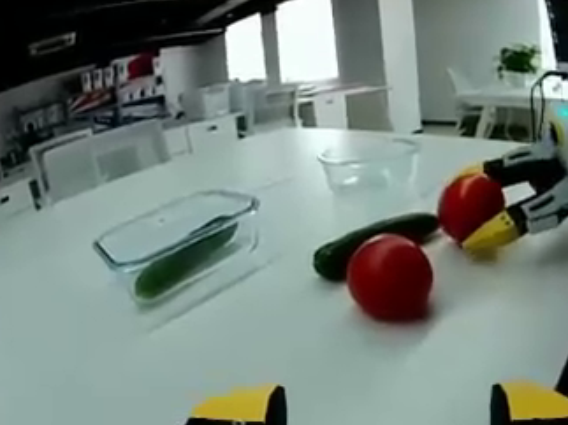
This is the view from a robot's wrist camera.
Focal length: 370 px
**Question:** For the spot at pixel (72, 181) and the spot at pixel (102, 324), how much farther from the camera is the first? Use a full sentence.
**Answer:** From the viewpoint, the spot at pixel (72, 181) is farther than the spot at pixel (102, 324) by approximately 74 cm.

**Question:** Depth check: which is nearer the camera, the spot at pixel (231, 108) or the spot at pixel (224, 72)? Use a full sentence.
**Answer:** Of the spot at pixel (224, 72) and the spot at pixel (231, 108), the one nearer the lens is the spot at pixel (231, 108).

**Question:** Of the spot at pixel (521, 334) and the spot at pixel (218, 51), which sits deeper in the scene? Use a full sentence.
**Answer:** Between the spot at pixel (521, 334) and the spot at pixel (218, 51), the more distant from the lens is the spot at pixel (218, 51).

